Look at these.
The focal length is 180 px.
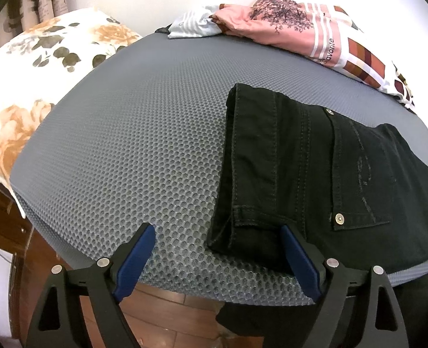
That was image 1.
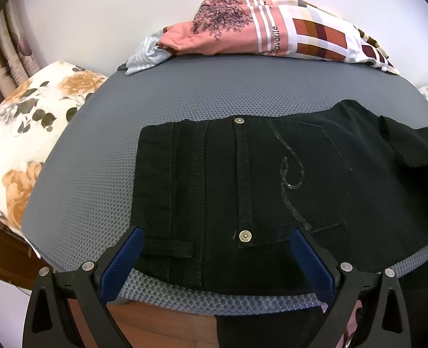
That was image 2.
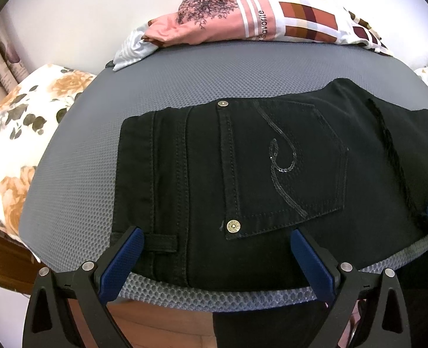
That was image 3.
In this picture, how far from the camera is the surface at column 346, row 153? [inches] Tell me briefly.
It's about 5.6 inches away.
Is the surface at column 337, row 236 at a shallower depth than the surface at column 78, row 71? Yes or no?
yes
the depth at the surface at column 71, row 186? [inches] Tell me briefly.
Estimated at 8.3 inches.
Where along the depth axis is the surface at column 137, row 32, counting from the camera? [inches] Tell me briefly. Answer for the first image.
The surface at column 137, row 32 sits about 19.1 inches away.
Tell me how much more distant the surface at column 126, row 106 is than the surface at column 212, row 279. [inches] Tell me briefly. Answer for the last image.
6.9 inches.
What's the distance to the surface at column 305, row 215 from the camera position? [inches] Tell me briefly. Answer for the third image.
Its depth is about 4.9 inches.
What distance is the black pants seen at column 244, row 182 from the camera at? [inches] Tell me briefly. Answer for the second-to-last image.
Looks like 6.1 inches.
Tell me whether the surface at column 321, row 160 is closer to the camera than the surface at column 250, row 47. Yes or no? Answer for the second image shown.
yes
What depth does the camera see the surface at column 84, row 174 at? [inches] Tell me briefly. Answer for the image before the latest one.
Maybe 9.3 inches.
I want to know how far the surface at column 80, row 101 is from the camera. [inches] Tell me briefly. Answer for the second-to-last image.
Its depth is about 15.9 inches.
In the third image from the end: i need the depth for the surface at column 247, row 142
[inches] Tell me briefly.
5.0 inches, roughly.
